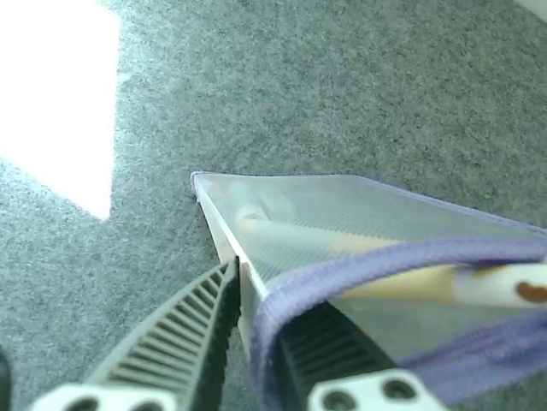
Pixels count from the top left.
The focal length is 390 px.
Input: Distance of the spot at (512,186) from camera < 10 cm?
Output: No.
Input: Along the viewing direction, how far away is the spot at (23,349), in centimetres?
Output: 24.5
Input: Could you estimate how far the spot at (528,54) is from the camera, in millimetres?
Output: 390
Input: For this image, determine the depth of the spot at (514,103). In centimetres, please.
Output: 37.2
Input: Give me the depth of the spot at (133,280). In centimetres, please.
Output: 26.7
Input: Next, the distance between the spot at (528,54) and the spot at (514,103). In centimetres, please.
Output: 6.3
